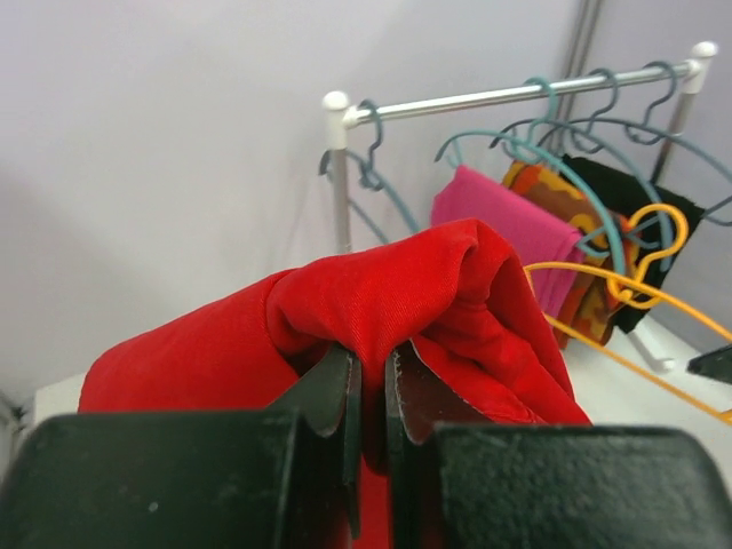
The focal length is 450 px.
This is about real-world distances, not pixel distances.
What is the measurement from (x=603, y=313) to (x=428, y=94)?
0.483 metres

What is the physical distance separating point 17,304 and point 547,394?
78.7 centimetres

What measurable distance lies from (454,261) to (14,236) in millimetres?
723

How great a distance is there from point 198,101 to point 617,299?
0.664 m

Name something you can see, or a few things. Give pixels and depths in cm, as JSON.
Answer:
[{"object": "red trousers", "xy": [378, 297], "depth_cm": 11.3}]

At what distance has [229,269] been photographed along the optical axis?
829mm

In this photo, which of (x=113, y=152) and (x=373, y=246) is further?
(x=373, y=246)

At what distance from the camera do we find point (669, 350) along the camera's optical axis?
839 mm

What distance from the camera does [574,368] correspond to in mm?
806

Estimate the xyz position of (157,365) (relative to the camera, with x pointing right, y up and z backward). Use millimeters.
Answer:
(-78, -33, -162)

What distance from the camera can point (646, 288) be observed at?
1.877 feet

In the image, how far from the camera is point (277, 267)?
88.2cm

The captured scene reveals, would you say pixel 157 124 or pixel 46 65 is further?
pixel 157 124

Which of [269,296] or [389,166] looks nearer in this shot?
[269,296]

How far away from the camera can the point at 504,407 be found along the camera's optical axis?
0.170 meters

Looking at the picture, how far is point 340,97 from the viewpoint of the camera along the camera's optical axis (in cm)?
50.2

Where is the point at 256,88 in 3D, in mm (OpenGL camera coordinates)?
(-171, 277, -661)

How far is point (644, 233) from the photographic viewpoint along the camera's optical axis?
61.6 centimetres
